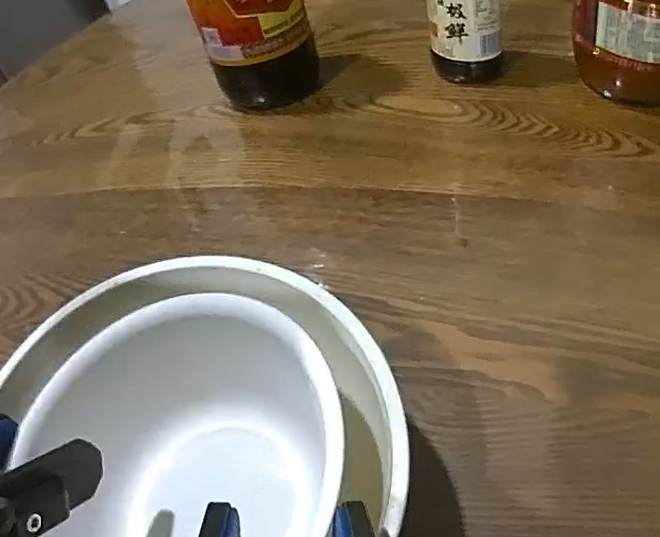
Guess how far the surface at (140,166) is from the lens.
32.9 centimeters.
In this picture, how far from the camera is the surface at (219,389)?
17.6 centimeters.
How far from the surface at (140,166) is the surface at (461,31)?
20.2 centimeters.
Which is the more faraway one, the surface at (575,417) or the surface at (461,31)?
The surface at (461,31).
